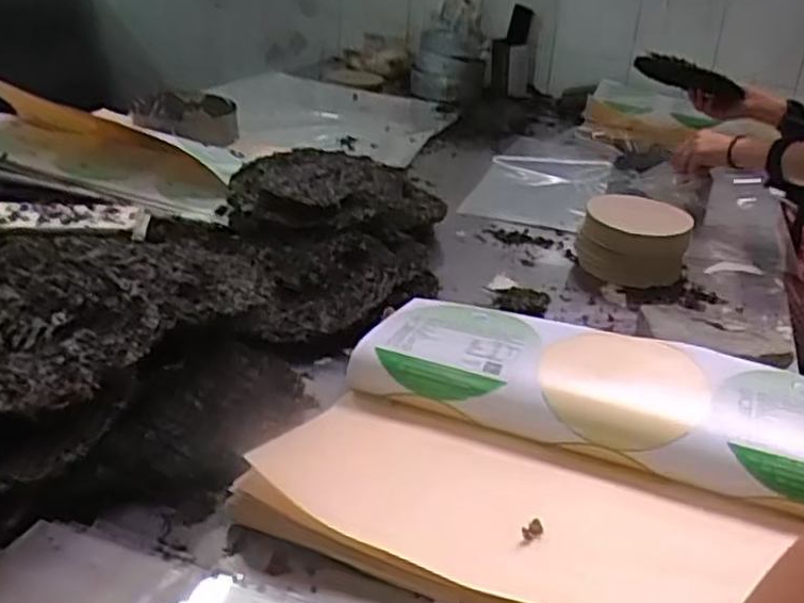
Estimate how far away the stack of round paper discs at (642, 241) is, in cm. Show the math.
Endpoints: (580, 227), (685, 255)
Actual span ≈ 15.0 cm
Apparent span = √((685 - 580)² + (255 - 227)²) = 109 px
Focal length ≈ 750 px
Distance = focal length · actual span / apparent span = 750 · 15.0 / 109 = 103.2 cm
